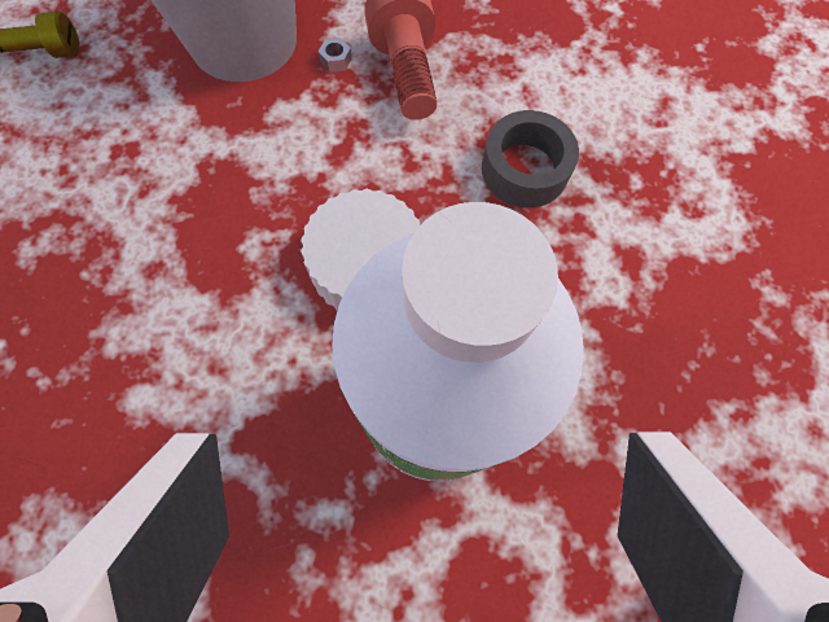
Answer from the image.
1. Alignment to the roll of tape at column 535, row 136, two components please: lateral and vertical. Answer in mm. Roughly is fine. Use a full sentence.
To face the roll of tape at column 535, row 136 head-on, the hand should translate 61 mm right and 71 mm up.
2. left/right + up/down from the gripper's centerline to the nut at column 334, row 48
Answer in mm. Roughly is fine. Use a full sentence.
Before approaching the nut at column 334, row 48, the arm must first move 50 mm left and 121 mm up.
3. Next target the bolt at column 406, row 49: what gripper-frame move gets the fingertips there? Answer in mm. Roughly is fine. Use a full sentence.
Expressed in the hand's own frame, the displacement to the bolt at column 406, row 49 is 8 mm left, 114 mm up and 217 mm forward.
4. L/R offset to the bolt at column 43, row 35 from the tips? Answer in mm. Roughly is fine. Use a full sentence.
The lateral offset of the bolt at column 43, row 35 from the gripper fingertips is 207 mm left.
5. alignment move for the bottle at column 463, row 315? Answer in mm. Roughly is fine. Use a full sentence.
The lateral and vertical move bringing the gripper in line with the bottle at column 463, row 315 is 8 mm right and 33 mm up.
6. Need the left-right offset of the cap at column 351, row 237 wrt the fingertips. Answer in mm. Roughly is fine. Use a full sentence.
To line the gripper up with the cap at column 351, row 237, it needs to move 32 mm left.
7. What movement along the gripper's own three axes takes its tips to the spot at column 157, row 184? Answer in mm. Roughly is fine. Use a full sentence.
To touch the spot at column 157, row 184, the robot must shift its gripper 140 mm left, 46 mm up and 198 mm forward.
